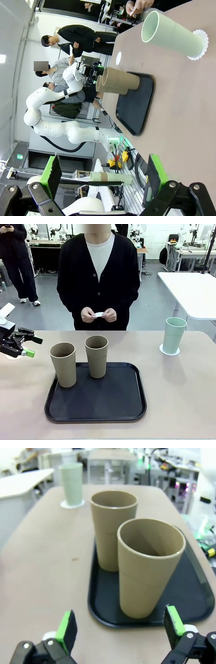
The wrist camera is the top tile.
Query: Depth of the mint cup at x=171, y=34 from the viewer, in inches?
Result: 13.2 in.
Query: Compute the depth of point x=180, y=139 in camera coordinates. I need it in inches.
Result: 16.8 in.
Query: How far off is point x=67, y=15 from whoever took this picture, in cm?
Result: 391.1 cm.
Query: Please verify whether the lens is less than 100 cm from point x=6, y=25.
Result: No.
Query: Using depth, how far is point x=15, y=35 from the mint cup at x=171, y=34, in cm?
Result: 399.5 cm.
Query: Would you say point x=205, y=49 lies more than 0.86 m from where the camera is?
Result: No.
